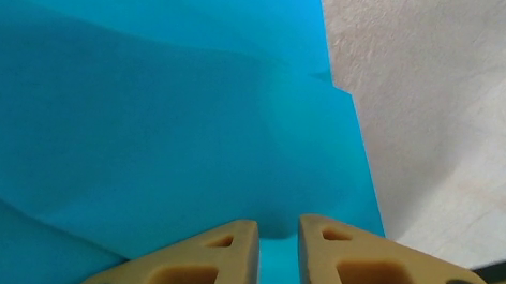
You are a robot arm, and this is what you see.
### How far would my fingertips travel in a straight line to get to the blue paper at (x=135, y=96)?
0.05 m

